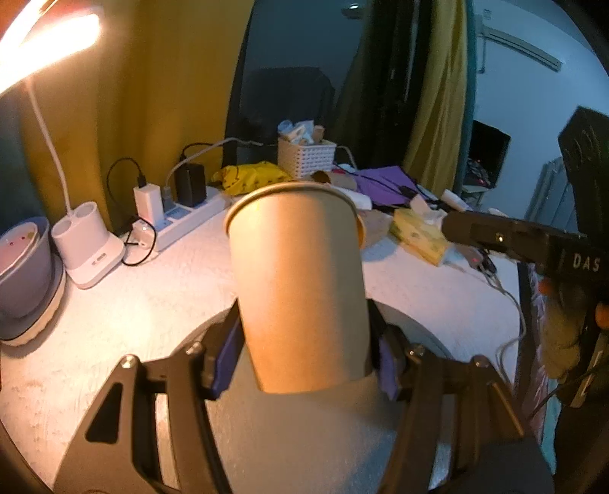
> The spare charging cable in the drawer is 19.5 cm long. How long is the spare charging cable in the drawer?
The spare charging cable in the drawer is 19.5 cm long.
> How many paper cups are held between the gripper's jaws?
There is one paper cup between the jaws.
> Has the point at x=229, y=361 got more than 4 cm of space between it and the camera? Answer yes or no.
yes
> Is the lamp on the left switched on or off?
switched on
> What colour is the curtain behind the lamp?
mustard yellow
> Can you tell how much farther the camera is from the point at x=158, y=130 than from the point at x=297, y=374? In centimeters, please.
around 20.5 cm
